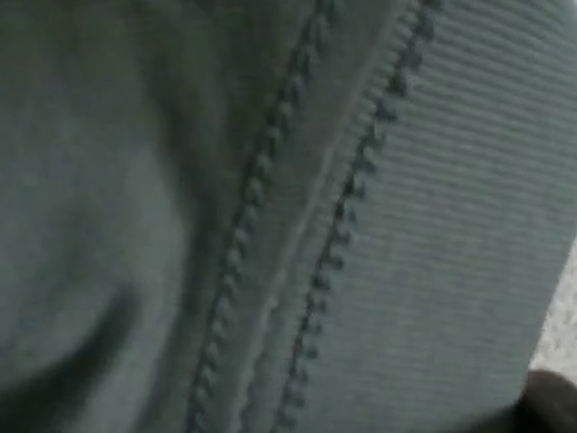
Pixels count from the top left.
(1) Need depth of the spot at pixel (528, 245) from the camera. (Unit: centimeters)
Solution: 11.3 cm.
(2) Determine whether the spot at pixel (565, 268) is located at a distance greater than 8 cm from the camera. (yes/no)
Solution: Yes.
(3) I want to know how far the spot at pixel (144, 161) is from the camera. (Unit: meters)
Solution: 0.105 m.
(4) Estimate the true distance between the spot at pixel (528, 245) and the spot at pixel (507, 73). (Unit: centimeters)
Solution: 1.7 cm.
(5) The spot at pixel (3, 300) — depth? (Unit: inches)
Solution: 4.2 in.
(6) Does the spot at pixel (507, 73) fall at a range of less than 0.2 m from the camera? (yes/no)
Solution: Yes.
